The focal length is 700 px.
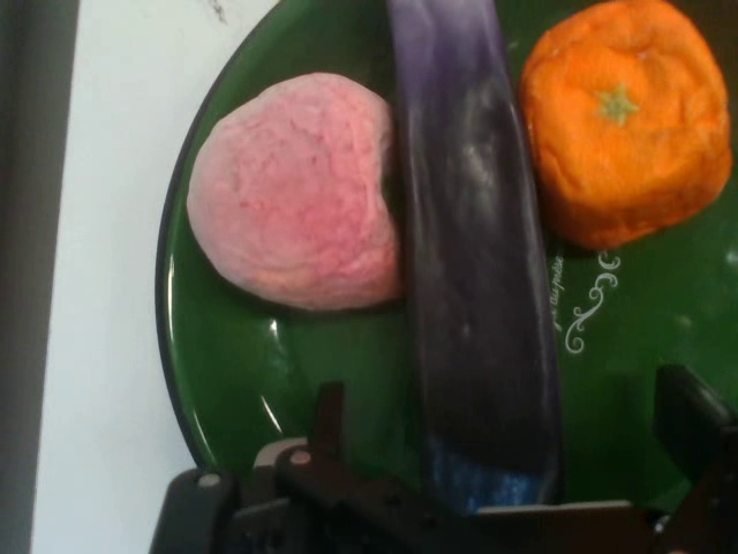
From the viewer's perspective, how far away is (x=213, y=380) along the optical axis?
0.227m

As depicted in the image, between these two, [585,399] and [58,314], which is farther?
[58,314]

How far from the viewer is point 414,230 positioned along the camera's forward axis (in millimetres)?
186

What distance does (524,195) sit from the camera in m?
0.182

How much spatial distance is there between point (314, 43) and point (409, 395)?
120mm

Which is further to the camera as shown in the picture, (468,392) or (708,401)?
(468,392)

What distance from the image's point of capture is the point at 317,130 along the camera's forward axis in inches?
7.35

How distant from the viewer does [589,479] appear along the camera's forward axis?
0.215 metres

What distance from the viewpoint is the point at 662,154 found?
0.574 ft

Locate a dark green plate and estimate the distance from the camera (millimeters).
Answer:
(230, 381), 231 millimeters

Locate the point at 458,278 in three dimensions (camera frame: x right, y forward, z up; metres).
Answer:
(0.023, 0.184, -0.001)

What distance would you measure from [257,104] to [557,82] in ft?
0.269

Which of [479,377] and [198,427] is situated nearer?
[479,377]

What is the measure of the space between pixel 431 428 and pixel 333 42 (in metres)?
0.129

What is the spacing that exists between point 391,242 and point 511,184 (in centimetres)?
3.6

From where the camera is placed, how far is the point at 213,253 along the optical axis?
0.668 ft

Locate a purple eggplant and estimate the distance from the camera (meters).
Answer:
(479, 289), 0.183 meters

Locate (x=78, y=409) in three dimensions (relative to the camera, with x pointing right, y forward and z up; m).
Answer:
(-0.111, 0.268, -0.051)

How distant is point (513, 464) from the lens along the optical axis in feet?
0.588

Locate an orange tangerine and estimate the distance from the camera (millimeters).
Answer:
(622, 120), 178 millimeters
